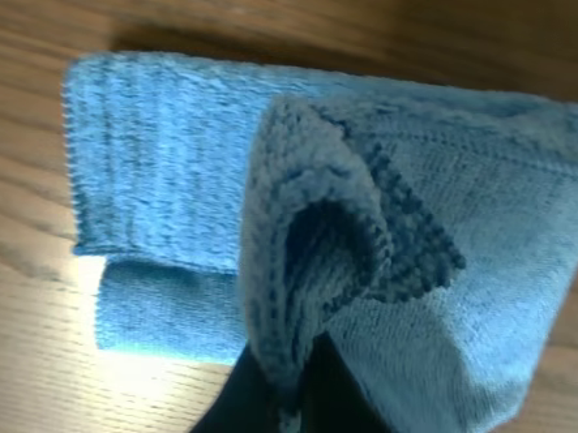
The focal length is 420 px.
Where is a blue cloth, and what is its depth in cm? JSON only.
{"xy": [419, 180], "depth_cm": 12.6}
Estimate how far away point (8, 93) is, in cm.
15.1
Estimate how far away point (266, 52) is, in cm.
14.6
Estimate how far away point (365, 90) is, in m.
0.131
